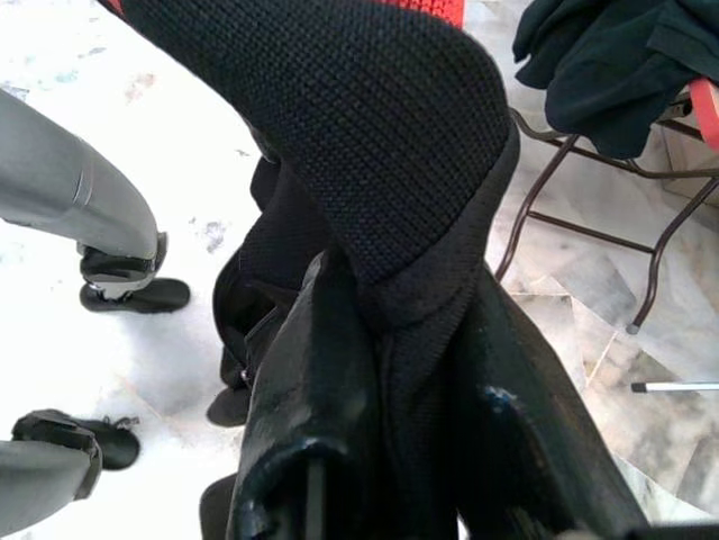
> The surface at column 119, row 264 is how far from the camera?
In this image, the depth of the surface at column 119, row 264 is roughly 49.0 centimetres.
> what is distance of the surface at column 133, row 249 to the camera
The camera sees the surface at column 133, row 249 at a depth of 47.6 centimetres.
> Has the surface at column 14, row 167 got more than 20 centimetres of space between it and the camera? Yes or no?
yes
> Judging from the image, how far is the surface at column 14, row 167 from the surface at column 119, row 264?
In the real scene, the surface at column 14, row 167 and the surface at column 119, row 264 are separated by 20.2 centimetres, point to point.
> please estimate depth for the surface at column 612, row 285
The depth of the surface at column 612, row 285 is 121.5 centimetres.
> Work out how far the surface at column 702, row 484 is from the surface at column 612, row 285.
The estimated distance from the surface at column 612, row 285 to the surface at column 702, row 484 is 51.0 centimetres.
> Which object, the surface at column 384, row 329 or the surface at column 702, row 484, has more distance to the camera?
Comparing the surface at column 384, row 329 with the surface at column 702, row 484, the object at greater depth is the surface at column 702, row 484.
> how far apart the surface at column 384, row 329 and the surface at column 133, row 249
Measured in 3D, the distance from the surface at column 384, row 329 to the surface at column 133, row 249 is 48.2 centimetres.
